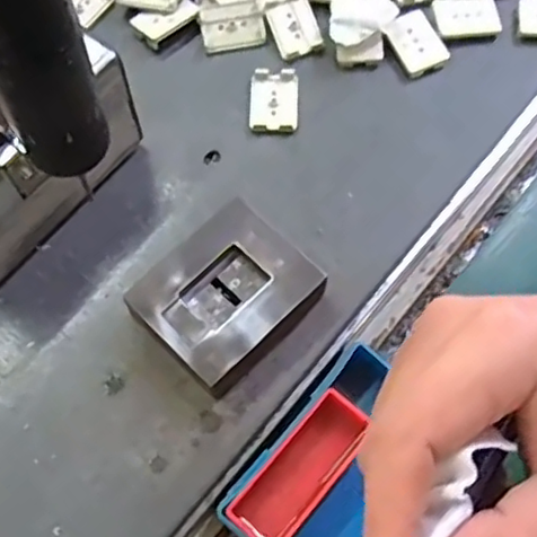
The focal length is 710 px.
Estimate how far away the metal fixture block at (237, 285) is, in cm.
36.2
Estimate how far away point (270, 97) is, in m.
0.41
